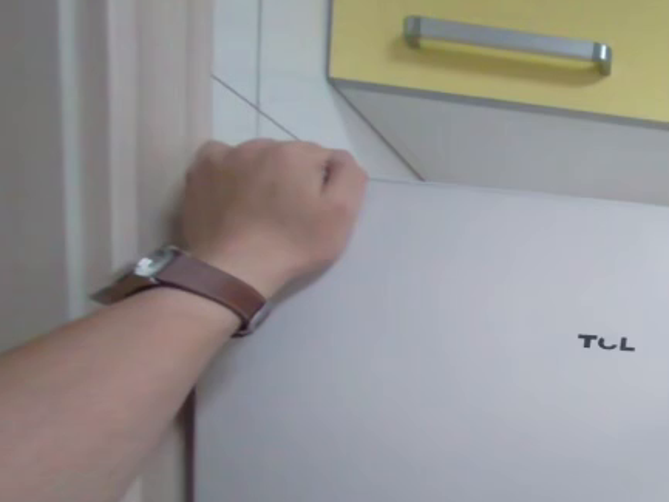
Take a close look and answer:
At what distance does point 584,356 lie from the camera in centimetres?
28.9

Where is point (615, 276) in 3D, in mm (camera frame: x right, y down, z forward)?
(161, 6, 295)

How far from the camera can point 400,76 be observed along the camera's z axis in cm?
61.5

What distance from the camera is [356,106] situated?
2.125 ft

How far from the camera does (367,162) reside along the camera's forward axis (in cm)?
65.9

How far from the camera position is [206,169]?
37.8cm

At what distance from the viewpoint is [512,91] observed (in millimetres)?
569

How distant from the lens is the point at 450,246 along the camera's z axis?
33.8 cm

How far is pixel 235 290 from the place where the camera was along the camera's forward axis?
31.0cm

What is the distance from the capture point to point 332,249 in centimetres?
34.6
